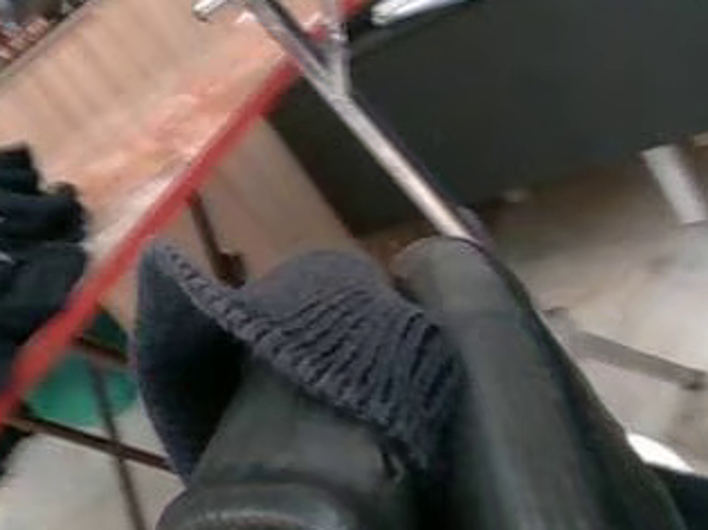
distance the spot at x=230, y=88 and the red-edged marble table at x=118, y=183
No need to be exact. Between the spot at x=230, y=88 and the red-edged marble table at x=118, y=183, the distance is 15 cm.
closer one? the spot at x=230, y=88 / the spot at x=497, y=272 Of the spot at x=230, y=88 and the spot at x=497, y=272, the shallower in depth is the spot at x=497, y=272.
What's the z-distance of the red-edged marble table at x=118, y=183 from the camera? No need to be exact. Along the camera's viewing axis, the red-edged marble table at x=118, y=183 is 88 cm out.
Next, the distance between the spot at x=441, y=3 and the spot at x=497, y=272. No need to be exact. The actual distance between the spot at x=441, y=3 and the spot at x=497, y=272 is close to 136 cm.
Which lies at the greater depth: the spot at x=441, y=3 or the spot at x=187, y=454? Of the two, the spot at x=441, y=3 and the spot at x=187, y=454, the farther is the spot at x=441, y=3.
